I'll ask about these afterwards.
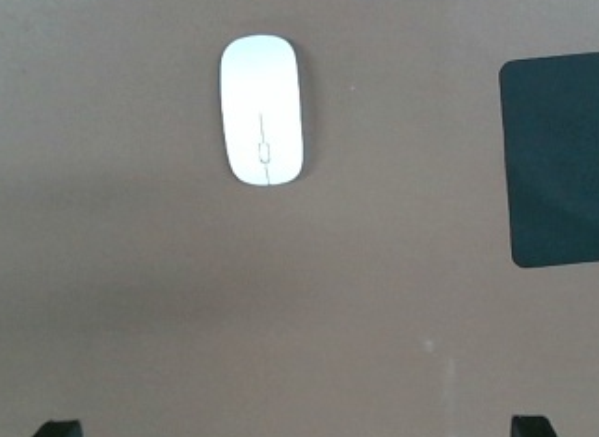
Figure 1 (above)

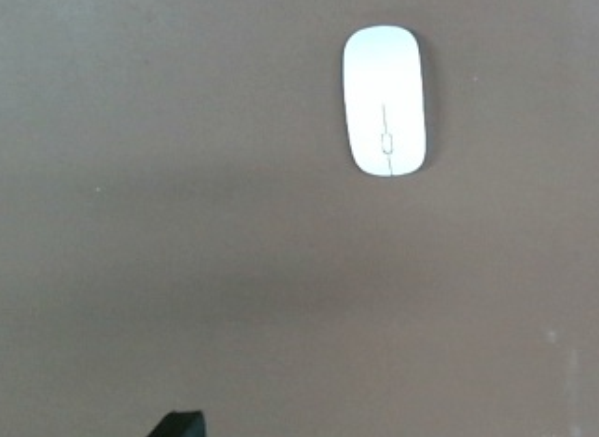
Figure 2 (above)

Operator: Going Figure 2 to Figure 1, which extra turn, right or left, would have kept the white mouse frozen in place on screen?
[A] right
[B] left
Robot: B
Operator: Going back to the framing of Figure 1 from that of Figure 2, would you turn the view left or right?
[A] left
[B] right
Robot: B
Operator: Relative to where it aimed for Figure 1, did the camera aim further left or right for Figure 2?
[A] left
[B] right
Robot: A
